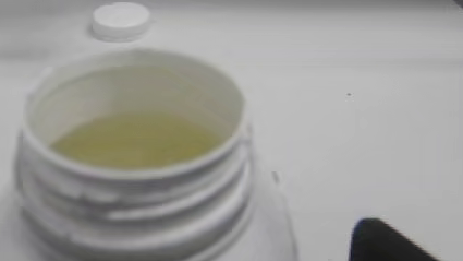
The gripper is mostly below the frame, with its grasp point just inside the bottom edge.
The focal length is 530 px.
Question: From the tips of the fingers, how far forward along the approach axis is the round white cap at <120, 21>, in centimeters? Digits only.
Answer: 26.3

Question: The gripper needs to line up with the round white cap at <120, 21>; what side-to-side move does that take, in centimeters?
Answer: left 3.3

